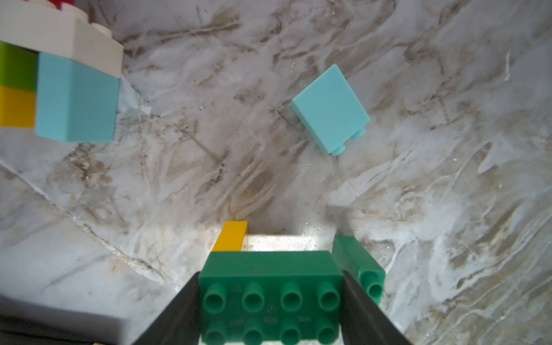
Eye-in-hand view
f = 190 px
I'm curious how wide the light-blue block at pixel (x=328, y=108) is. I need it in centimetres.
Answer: 3 centimetres
